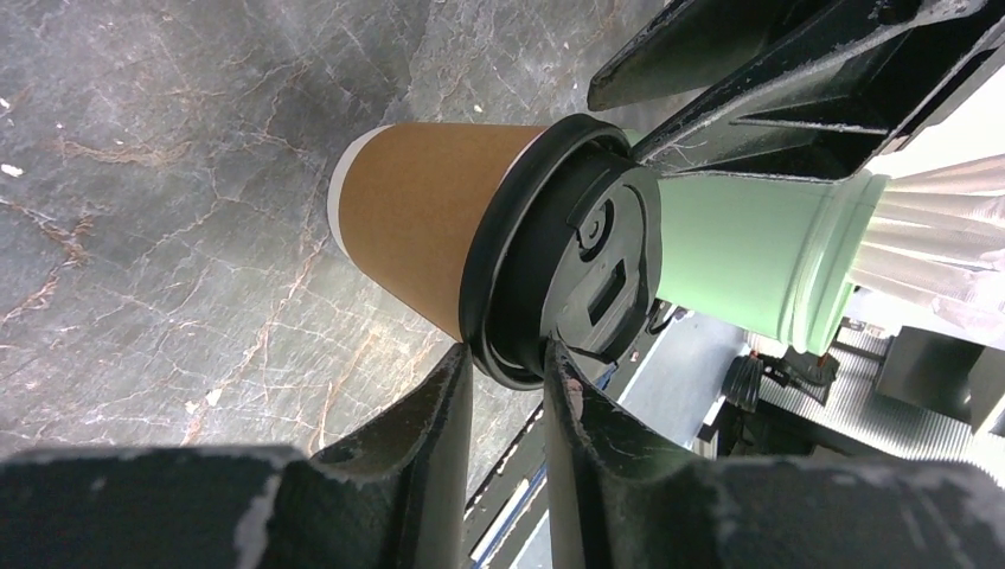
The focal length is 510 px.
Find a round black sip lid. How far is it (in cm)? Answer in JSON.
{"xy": [559, 279], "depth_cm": 13.2}
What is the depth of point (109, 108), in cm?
13.5
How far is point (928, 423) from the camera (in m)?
3.371
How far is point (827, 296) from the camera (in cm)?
25.1
